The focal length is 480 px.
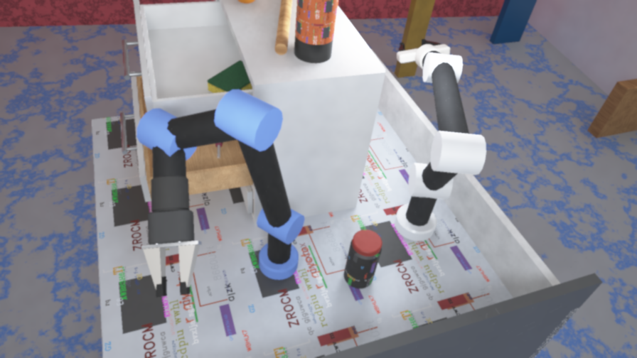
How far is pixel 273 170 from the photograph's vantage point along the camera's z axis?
768 millimetres

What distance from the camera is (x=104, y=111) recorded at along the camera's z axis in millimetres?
2610

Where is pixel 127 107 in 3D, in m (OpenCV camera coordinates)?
(-1.057, -0.396, 2.649)

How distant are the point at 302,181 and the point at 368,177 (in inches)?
10.80

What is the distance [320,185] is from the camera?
3.637 feet

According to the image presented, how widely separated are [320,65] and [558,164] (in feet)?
7.09

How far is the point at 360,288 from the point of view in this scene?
1.03 meters

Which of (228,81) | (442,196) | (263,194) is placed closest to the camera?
(263,194)

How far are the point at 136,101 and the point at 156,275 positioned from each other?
0.56 metres

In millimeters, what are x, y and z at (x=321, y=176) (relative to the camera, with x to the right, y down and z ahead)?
(7, -6, 1089)

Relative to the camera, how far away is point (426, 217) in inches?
44.13

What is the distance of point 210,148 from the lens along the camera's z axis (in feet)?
3.77

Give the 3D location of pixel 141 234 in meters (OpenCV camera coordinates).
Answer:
(-0.403, 0.126, 1.092)

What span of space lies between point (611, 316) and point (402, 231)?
136.5 cm

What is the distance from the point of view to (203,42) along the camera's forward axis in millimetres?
1128

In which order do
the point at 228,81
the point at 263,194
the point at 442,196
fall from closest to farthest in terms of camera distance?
1. the point at 263,194
2. the point at 228,81
3. the point at 442,196

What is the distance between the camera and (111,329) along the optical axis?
3.033 ft

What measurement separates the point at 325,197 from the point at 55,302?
4.127 feet

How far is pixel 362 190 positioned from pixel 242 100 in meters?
0.65

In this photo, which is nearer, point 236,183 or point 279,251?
point 279,251

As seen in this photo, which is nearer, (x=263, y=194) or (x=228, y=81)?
(x=263, y=194)

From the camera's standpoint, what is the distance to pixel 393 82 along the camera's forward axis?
4.640ft
